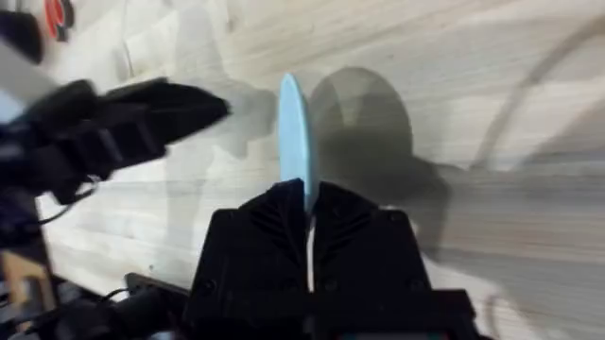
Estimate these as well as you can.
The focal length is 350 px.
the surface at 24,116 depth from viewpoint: 217 millimeters.
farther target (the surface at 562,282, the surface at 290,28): The surface at 290,28.
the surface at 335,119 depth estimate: 271 millimeters.
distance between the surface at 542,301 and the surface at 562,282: 18 millimeters.
